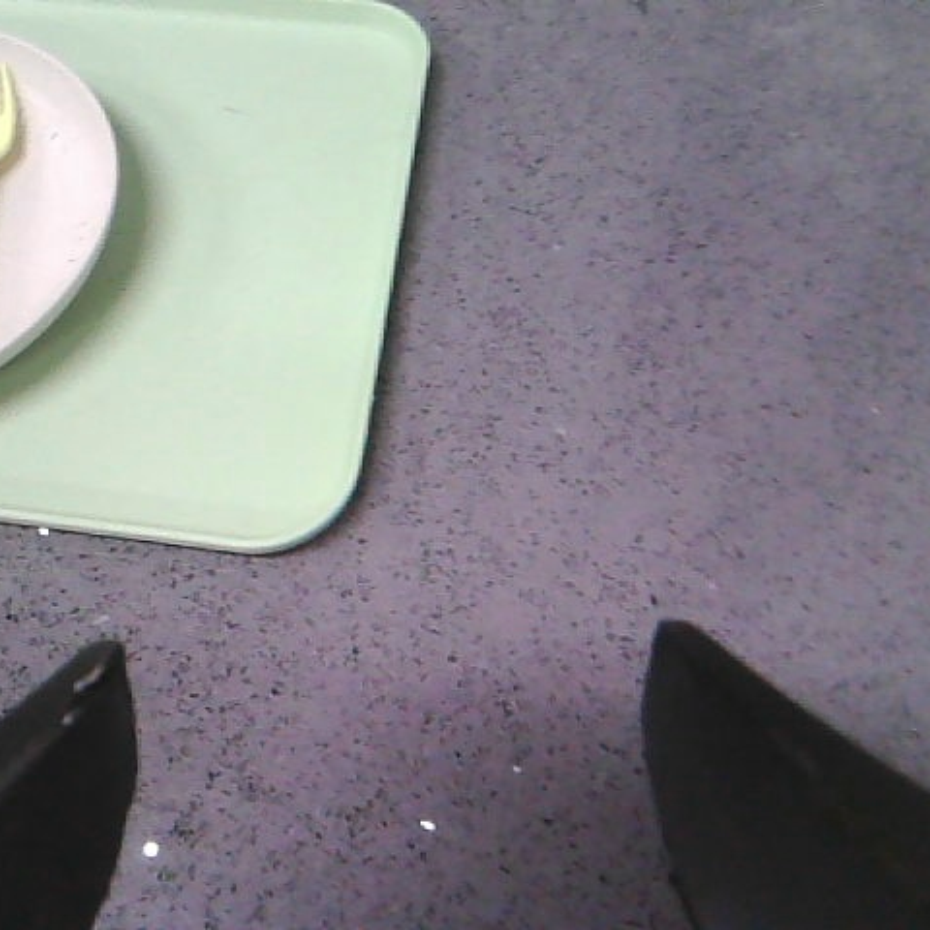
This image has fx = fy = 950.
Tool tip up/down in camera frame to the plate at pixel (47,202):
up
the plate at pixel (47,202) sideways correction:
14 cm to the left
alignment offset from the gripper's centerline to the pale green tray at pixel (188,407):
7 cm to the left, 4 cm down
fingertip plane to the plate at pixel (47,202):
29 cm
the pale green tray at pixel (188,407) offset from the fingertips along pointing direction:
22 cm
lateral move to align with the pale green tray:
7 cm to the left
